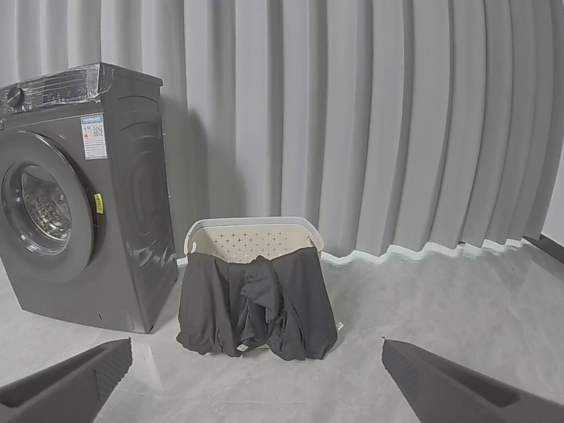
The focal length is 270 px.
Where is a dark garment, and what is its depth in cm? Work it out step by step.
Pixel: (235, 308)
Edges: (180, 304), (329, 304)
Size in pixels = 329 - 180 = 149 px
Real size ≈ 40.2 cm
Distance = focal length × real size / size in pixels = 270 × 40.2 / 149 = 72.8 cm
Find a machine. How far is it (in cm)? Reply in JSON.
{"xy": [68, 147], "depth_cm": 62.5}
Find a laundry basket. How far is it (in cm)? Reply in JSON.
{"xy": [231, 239], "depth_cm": 92.0}
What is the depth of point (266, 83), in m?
1.028
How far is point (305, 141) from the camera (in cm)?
110.9
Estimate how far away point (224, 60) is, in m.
1.051
